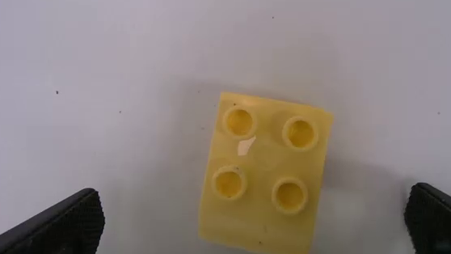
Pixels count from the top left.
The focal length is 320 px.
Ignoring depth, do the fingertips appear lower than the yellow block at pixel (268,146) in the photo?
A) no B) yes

B

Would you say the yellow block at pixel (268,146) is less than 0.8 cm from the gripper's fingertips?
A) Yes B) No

B

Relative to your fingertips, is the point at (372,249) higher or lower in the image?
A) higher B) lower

B

